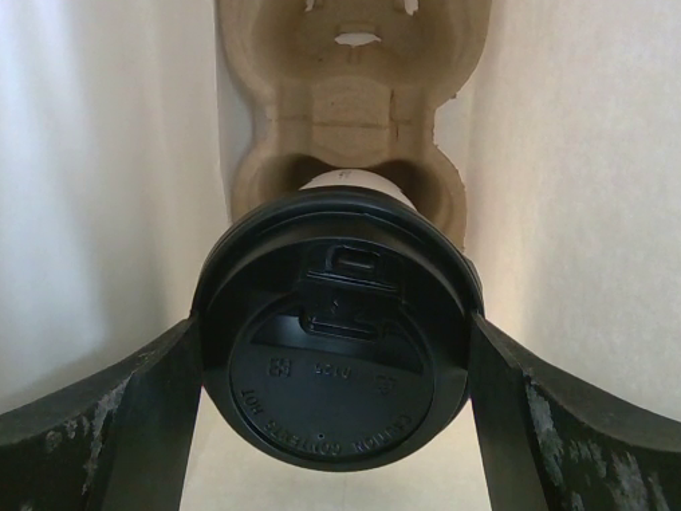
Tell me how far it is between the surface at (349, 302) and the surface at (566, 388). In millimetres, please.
63 mm.
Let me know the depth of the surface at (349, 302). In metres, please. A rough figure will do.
0.14 m.
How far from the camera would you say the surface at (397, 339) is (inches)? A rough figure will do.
6 in.
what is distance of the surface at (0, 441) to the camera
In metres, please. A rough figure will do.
0.07 m.
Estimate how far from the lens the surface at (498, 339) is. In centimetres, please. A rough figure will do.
12 cm.
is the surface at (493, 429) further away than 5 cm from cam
Yes.
